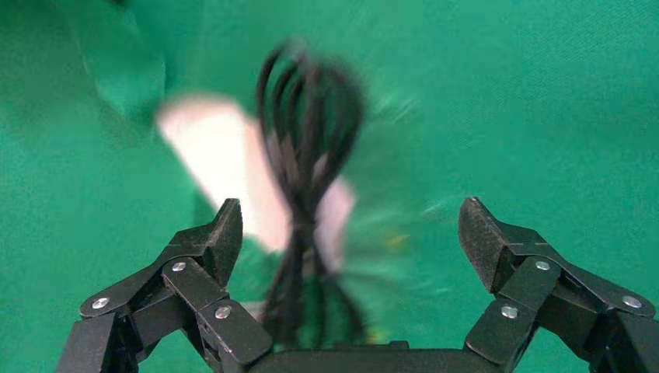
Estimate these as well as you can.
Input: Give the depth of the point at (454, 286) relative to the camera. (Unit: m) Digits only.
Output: 0.19
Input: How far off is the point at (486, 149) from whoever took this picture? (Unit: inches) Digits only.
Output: 7
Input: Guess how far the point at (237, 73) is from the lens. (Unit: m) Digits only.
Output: 0.21
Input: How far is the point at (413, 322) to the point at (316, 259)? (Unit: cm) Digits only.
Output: 7
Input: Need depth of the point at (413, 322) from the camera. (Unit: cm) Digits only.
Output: 20
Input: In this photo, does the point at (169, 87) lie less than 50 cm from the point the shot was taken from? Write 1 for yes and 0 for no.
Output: 1
